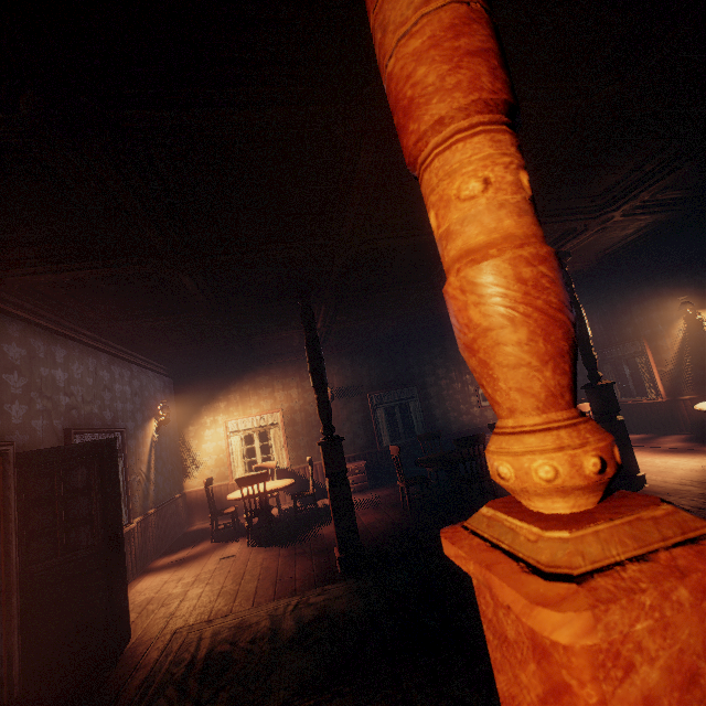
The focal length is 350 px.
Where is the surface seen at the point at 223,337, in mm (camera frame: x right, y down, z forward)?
(-2638, -326, 7184)

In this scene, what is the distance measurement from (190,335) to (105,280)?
2.69 metres

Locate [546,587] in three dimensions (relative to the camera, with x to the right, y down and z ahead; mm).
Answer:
(254, 307, 462)

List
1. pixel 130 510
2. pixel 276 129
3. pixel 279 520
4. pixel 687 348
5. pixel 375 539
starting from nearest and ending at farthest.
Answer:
pixel 276 129
pixel 375 539
pixel 130 510
pixel 279 520
pixel 687 348

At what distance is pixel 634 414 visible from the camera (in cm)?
941

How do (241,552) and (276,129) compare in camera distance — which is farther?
(241,552)

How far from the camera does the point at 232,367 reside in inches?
380

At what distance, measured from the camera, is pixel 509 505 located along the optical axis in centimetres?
67

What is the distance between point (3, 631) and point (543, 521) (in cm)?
502

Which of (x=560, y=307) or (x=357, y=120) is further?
(x=357, y=120)

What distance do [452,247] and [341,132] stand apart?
2416 mm

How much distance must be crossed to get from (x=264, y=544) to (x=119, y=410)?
11.4ft

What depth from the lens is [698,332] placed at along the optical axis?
25.3 feet

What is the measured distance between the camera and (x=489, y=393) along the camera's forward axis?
2.17 ft

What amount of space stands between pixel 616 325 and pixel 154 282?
1091 cm

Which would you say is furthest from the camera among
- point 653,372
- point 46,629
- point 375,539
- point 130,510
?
point 653,372

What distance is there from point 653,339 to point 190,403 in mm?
11839

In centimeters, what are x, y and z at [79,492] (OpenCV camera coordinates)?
(-305, 156, 395)

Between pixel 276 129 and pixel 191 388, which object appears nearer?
pixel 276 129

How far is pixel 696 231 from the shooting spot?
638cm

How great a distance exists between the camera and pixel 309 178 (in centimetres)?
303

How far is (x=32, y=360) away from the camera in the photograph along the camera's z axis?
4.30 meters

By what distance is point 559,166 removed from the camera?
3.56m
